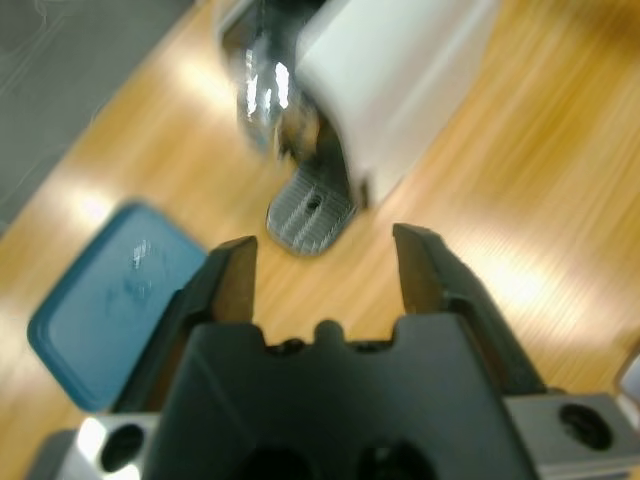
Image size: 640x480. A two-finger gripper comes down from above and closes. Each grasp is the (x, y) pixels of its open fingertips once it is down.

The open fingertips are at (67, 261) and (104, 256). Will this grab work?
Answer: Yes

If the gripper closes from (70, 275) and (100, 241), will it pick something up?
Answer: No

